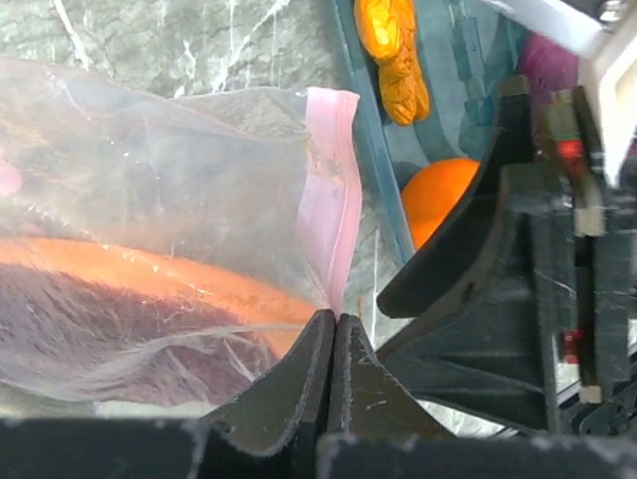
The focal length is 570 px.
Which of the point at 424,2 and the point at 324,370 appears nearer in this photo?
the point at 324,370

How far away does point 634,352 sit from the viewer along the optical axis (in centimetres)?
49.5

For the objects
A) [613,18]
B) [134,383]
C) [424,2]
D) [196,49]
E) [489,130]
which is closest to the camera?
[613,18]

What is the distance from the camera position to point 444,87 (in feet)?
1.263

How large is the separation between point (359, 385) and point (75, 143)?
0.254m

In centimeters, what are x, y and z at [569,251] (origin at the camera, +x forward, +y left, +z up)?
(14.9, -6.9, -0.3)

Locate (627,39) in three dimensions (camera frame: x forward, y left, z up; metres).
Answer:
(0.140, -0.080, 0.052)

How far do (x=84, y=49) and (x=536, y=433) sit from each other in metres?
0.280

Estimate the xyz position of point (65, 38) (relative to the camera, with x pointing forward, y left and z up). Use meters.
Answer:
(0.297, 0.127, 0.101)

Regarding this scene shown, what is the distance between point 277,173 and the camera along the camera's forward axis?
336 millimetres

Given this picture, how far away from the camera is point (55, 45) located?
0.970 ft

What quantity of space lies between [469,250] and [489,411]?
6.7cm

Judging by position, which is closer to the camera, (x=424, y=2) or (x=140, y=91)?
(x=140, y=91)

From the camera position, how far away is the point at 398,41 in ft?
0.820

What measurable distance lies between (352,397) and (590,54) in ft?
0.385

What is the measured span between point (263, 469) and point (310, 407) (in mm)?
43

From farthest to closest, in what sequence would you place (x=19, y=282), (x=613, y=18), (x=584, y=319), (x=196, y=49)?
(x=196, y=49) → (x=19, y=282) → (x=584, y=319) → (x=613, y=18)

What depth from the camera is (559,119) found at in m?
0.172

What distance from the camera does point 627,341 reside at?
0.172 m

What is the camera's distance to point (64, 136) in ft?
0.974

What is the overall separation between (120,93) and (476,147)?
0.776ft

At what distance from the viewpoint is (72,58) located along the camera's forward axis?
11.78 inches

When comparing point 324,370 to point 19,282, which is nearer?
point 324,370
